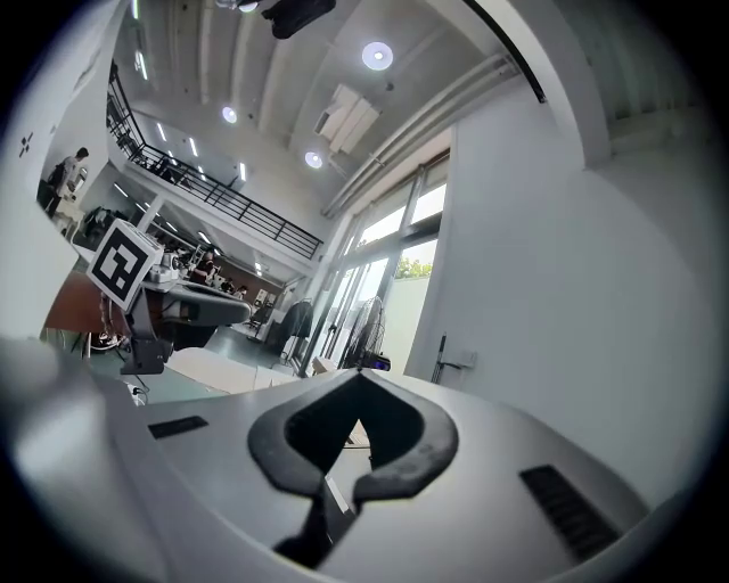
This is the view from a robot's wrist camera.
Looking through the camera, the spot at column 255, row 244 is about 5.09 m away.
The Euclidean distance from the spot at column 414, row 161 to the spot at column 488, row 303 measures 3.68 m.
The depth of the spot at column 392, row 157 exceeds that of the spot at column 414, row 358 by 2.48 m.
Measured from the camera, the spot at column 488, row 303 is 0.81 m away.
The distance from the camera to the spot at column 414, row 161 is 3.16 m.
